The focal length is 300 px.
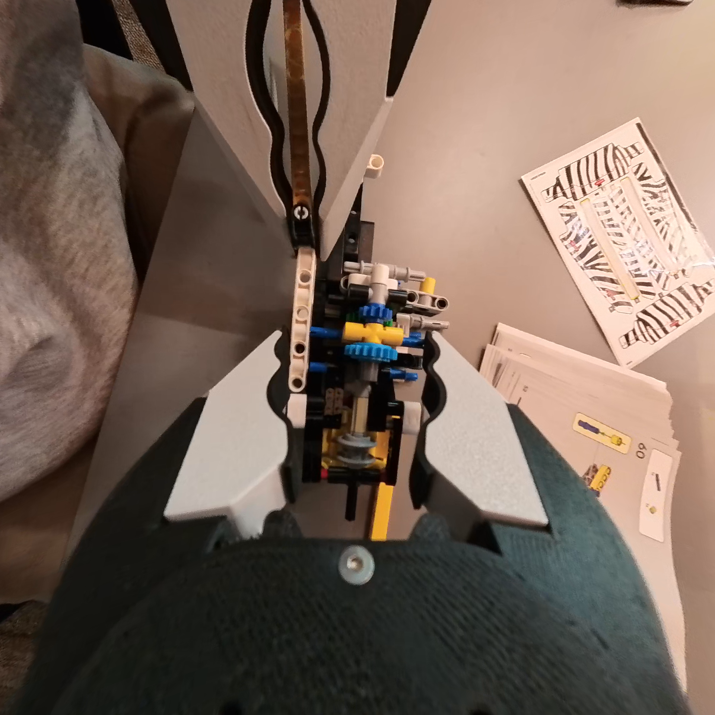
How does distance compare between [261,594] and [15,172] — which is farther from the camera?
[15,172]

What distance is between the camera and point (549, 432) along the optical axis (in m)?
0.187

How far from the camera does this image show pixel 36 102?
0.130 m

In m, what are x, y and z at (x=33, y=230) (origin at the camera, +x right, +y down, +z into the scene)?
(-0.147, -0.058, 0.137)

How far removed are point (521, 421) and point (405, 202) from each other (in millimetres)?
154

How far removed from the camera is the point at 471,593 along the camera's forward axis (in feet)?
0.153

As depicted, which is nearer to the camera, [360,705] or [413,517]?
[360,705]

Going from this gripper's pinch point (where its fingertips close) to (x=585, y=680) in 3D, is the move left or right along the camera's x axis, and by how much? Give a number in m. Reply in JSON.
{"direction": "right", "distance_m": 0.030}

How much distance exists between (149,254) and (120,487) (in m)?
0.162

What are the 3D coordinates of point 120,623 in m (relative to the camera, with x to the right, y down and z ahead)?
(-0.035, 0.039, 0.044)

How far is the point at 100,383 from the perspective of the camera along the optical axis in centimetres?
16.3

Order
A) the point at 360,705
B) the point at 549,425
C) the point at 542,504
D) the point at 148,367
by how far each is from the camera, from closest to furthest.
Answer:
1. the point at 360,705
2. the point at 542,504
3. the point at 148,367
4. the point at 549,425

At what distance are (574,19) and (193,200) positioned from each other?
0.935 feet

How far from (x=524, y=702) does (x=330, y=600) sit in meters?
0.027

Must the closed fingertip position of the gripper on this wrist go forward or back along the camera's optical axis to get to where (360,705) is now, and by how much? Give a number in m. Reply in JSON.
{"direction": "back", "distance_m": 0.116}

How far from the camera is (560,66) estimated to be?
0.204m

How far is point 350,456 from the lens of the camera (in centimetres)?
13.4

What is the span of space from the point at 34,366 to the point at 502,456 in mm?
205

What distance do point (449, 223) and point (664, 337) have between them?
0.167 meters

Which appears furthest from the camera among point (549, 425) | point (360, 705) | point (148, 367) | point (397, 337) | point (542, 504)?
point (549, 425)

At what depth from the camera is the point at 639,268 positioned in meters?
0.204

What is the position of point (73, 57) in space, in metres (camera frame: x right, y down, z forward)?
(-0.133, -0.141, 0.140)

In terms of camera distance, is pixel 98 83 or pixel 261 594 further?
pixel 98 83

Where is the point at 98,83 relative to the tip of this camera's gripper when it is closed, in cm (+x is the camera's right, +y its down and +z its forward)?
(-17.6, -17.1, 5.1)

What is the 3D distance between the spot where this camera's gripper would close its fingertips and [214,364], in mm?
82

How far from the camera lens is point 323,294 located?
0.148m

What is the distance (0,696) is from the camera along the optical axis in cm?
72.9
